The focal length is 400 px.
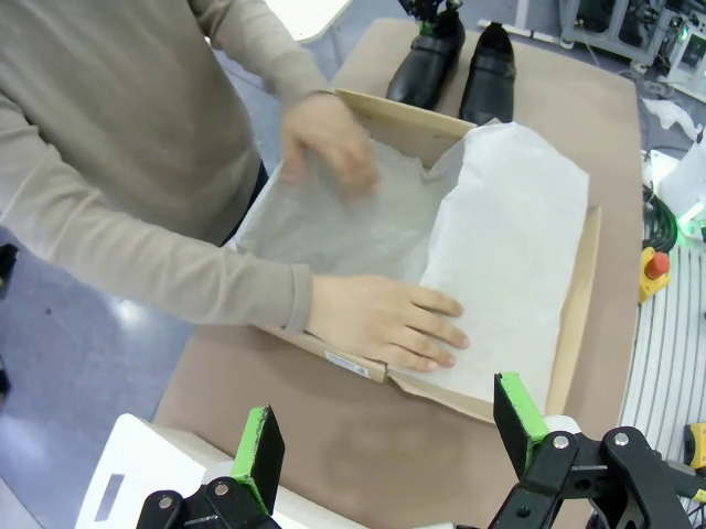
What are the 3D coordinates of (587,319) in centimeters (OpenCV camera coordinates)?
(32.2, 6.6, 48.3)

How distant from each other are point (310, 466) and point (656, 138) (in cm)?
216.1

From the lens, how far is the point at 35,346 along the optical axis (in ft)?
5.412

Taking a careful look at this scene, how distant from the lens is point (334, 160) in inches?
18.61

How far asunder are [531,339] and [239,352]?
14.97 inches

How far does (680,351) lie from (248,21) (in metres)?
0.910

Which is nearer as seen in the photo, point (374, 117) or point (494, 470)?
point (494, 470)

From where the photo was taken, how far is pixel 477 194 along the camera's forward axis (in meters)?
0.440

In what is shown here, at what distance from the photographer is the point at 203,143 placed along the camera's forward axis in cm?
56.4

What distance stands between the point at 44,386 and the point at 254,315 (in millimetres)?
1986

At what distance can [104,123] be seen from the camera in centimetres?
39.8

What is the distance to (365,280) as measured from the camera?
0.409 metres

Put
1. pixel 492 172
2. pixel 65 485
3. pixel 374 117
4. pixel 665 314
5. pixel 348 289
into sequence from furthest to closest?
pixel 65 485
pixel 665 314
pixel 374 117
pixel 492 172
pixel 348 289

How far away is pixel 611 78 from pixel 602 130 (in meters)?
0.183

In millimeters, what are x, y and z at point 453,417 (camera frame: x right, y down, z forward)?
(124, 180, 461)

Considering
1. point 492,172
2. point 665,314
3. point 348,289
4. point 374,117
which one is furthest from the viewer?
point 665,314

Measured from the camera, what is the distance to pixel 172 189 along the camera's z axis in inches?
21.61

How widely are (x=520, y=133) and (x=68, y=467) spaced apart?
7.080ft

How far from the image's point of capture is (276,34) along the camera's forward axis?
472 mm

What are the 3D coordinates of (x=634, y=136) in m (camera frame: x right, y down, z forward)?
(0.529, -0.253, 0.590)

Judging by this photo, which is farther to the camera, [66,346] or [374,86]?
[66,346]

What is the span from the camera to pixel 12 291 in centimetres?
181.0

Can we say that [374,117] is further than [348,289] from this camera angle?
Yes
